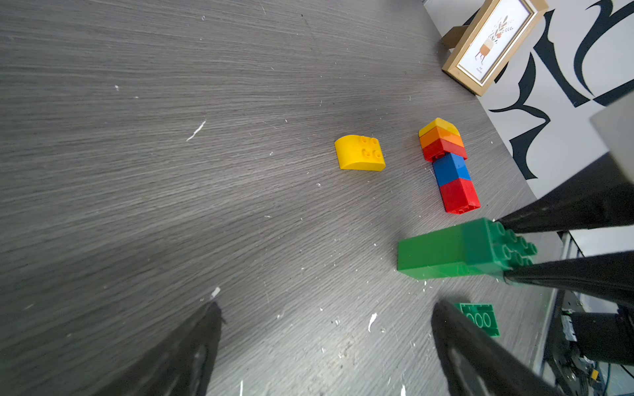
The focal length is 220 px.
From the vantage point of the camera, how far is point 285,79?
24.8 cm

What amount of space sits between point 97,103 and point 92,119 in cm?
1.3

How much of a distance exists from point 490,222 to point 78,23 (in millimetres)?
332

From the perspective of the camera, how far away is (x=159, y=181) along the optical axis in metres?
0.151

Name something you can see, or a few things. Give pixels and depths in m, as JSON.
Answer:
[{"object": "loose yellow dome brick", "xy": [359, 152], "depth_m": 0.237}]

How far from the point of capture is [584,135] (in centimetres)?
50.5

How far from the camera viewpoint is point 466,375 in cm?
7.9

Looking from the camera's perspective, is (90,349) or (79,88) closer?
(90,349)

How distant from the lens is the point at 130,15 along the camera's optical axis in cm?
18.4

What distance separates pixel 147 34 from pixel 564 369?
0.624 meters

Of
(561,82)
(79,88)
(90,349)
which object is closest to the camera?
(90,349)

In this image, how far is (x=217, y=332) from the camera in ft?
0.310

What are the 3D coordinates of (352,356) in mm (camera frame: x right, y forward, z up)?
(24, 175, -124)

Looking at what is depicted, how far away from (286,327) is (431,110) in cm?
41.3

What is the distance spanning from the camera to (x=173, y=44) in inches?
7.64

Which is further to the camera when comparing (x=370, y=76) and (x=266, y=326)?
(x=370, y=76)

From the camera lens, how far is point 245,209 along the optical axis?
0.174m

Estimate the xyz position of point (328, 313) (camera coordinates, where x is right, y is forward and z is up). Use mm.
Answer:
(5, 178, -93)
